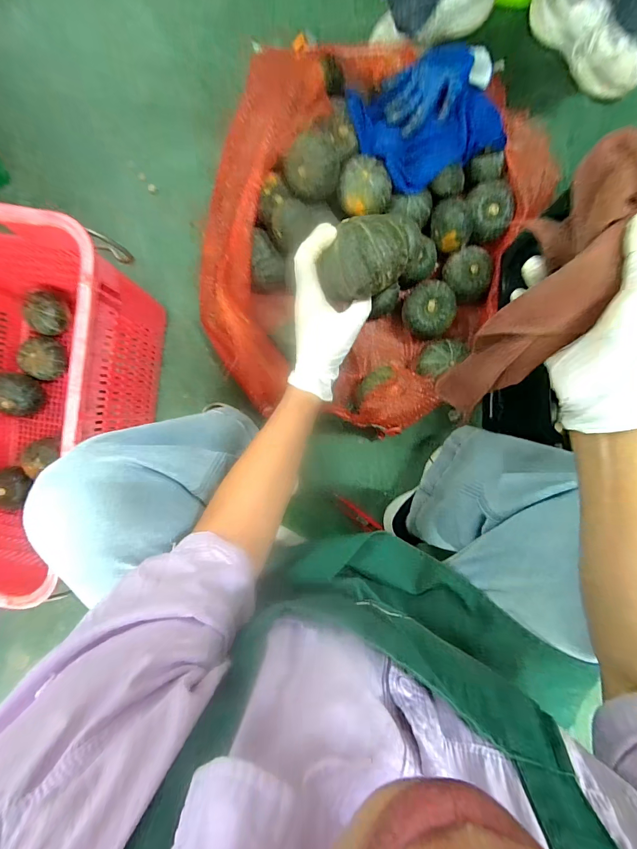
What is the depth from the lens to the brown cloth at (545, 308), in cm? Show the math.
Opposite edges: (636, 128), (468, 414)
Physical size parallel to the image plane ≈ 25.6 cm
Size in the image = √((636 - 468)² + (414 - 128)²) = 332 px
Focal length ≈ 340 px
Distance = focal length × physical size / size in the image = 340 × 25.6 / 332 = 26.2 cm
